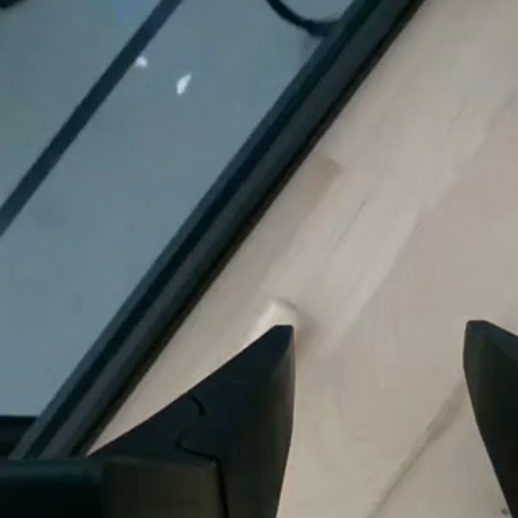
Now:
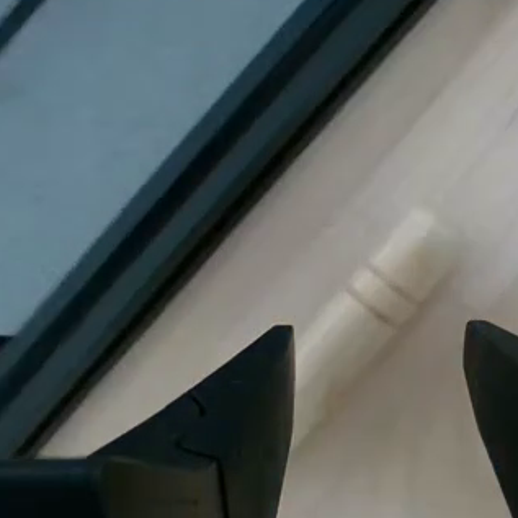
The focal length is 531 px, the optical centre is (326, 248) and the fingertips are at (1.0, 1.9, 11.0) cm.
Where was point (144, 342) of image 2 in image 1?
[127, 404]
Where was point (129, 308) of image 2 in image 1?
[116, 381]
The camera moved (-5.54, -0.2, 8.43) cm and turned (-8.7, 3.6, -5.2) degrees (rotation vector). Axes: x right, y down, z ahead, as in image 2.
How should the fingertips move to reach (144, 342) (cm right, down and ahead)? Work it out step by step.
In image 1: (127, 404)
Lens distortion: small
Corrected for the turn = (127, 404) rotated by (8.7, -3.6, 5.2) degrees = (85, 303)
Parallax in x = 85 - 144 = -59 px
Pixels from centre = 85 - 326 = -241 px
Depth = (focal length * move right - pixels from centre * move ahead) / parallax = (531 * (-5.54) - (-241) * 8.43) / (-59) = (-2941.74 - (-2031.63)) / (-59) = -910.11 / (-59) = 15.4 cm
Right of the camera = (x - centre x) * depth / focal length = (144 - 326) * 15.4 / 531 = -5.3 cm
Down from the camera = (y - centre y) * depth / focal length = (342 - 248) * 15.4 / 531 = 2.7 cm
Offset = (right, down, depth) - fingertips = (-5.3, 2.7, 15.4) - (1.0, 1.9, 11.0) = (-6.3, 0.8, 4.4) cm
Is that point where the fingertips would close? no
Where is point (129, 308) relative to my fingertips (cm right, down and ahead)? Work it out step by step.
In image 1: (116, 381)
Lens distortion: small
Corrected for the turn = (116, 381) rotated by (8.7, -3.6, 5.2) degrees = (74, 279)
Parallax in x = 74 - 129 = -55 px
Pixels from centre = 74 - 326 = -252 px
Depth = (focal length * move right - pixels from centre * move ahead) / parallax = (531 * (-5.54) - (-252) * 8.43) / (-55) = (-2941.74 - (-2124.36)) / (-55) = -817.38 / (-55) = 14.9 cm
Right of the camera = (x - centre x) * depth / focal length = (129 - 326) * 14.9 / 531 = -5.5 cm
Down from the camera = (y - centre y) * depth / focal length = (308 - 248) * 14.9 / 531 = 1.7 cm
Offset = (right, down, depth) - fingertips = (-5.5, 1.7, 14.9) - (1.0, 1.9, 11.0) = (-6.5, -0.2, 3.9) cm
Is that point where the fingertips would close? no
